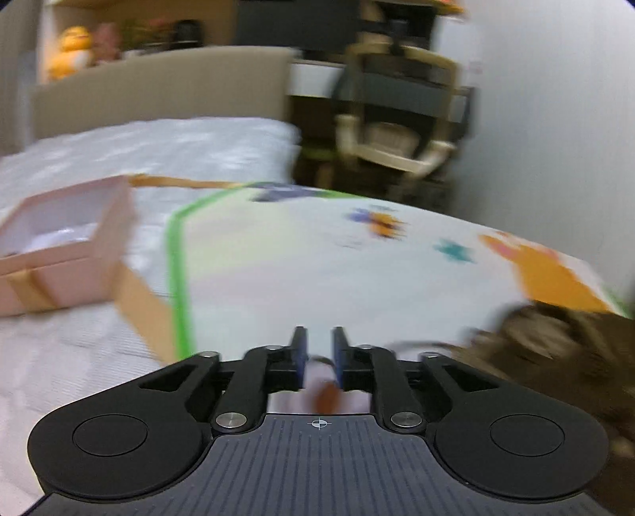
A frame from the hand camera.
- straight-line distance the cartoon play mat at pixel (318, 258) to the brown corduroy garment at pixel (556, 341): 25.3 centimetres
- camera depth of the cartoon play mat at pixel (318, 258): 31.8 centimetres
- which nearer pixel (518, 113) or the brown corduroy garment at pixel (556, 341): the brown corduroy garment at pixel (556, 341)
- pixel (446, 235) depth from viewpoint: 39.2 centimetres
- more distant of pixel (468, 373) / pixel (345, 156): pixel (345, 156)
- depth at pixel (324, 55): 126.2 centimetres
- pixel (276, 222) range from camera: 36.7 centimetres
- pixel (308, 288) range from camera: 28.0 centimetres
